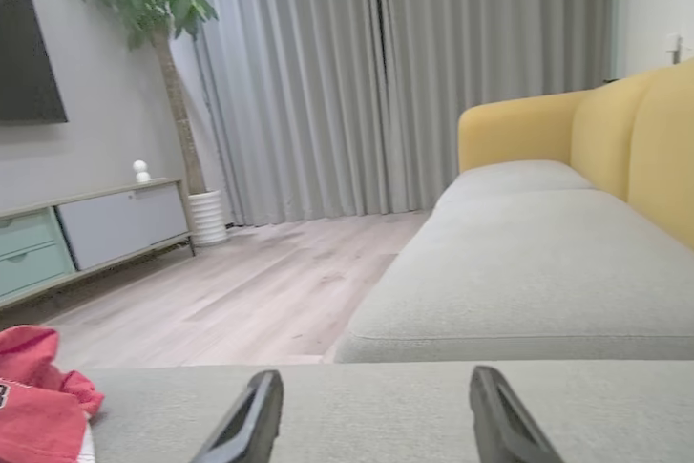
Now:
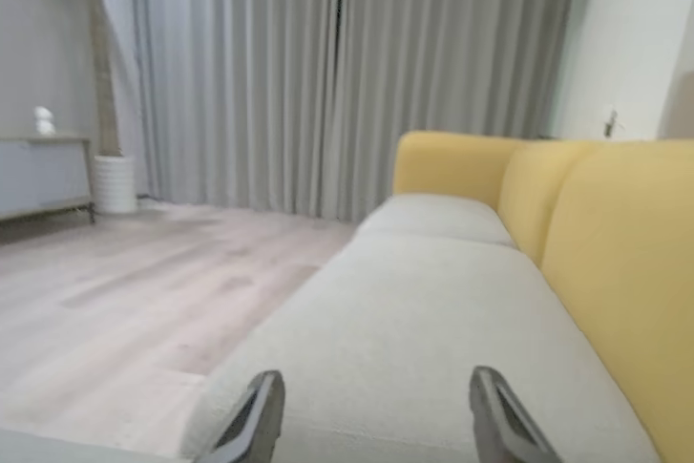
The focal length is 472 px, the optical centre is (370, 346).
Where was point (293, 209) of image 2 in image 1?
[365, 210]
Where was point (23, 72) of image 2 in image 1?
[118, 133]
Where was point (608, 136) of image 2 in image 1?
[676, 63]
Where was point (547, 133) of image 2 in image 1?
[610, 77]
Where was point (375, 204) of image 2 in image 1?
[444, 187]
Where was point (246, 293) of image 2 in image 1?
[340, 286]
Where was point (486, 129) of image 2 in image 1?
[545, 91]
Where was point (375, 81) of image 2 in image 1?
[425, 70]
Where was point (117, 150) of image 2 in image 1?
[204, 186]
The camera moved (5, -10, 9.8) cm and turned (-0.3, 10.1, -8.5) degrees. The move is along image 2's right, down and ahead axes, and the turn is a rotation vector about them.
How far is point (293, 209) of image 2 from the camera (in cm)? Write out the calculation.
Same point in image 1: (365, 210)
Lens distortion: small
Corrected for the turn = (365, 210) rotated by (0.3, -10.1, 8.5) degrees = (302, 200)
Shift in x = 302 − 293 = 9 px, too small to triangulate
Depth by eye ≈ 355.2 cm
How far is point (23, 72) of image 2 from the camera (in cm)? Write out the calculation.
Same point in image 1: (118, 133)
Lens distortion: too large to triangulate
Depth by eye ≈ 244.2 cm
